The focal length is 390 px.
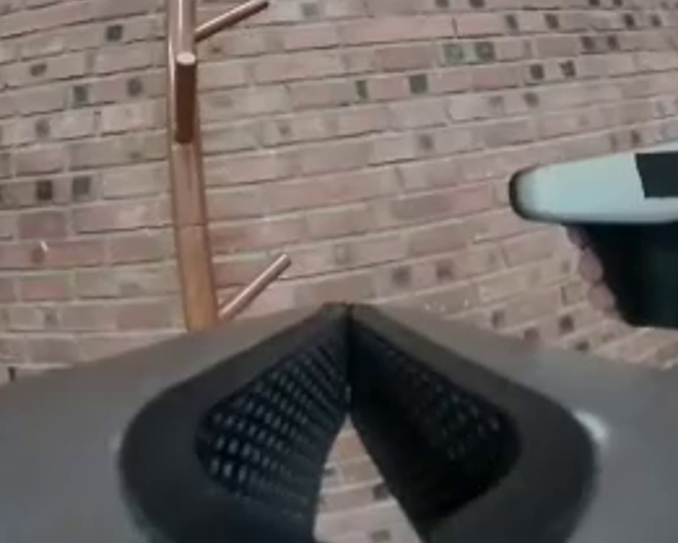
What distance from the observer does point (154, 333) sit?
0.693 m

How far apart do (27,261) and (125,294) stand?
0.210 m

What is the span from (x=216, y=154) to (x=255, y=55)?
0.198 m

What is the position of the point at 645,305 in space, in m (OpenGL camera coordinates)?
(0.145, -0.027, -0.168)

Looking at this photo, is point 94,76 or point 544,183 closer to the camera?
point 544,183

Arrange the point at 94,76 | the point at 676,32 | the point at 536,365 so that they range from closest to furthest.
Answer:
the point at 536,365
the point at 94,76
the point at 676,32

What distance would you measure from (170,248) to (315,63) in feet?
1.393

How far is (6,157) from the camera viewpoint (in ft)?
2.009

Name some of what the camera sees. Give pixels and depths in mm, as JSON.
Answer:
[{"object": "coat rack", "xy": [190, 110], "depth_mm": 298}]

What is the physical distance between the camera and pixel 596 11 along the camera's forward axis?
68.3 cm

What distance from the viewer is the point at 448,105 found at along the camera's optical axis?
26.67 inches

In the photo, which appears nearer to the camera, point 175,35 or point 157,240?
point 175,35

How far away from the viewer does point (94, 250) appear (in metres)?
0.659

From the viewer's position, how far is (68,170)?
630mm

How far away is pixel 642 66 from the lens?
2.351 feet

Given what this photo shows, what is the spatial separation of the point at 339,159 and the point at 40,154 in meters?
0.568

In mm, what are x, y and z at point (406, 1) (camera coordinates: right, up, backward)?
(137, 525, -635)

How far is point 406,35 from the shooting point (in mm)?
647
